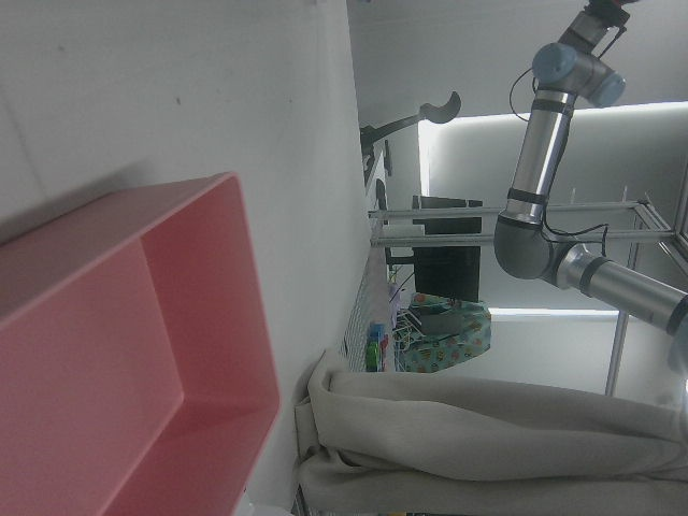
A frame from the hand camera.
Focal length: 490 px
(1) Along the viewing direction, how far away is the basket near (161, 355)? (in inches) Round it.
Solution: About 18 inches.
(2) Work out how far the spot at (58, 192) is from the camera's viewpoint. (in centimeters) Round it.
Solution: About 35 centimeters.
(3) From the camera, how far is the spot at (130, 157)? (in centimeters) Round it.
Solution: About 42 centimeters.
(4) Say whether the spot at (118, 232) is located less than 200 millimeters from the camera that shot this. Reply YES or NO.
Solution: NO.
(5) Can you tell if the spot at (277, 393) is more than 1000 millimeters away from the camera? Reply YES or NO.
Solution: NO.
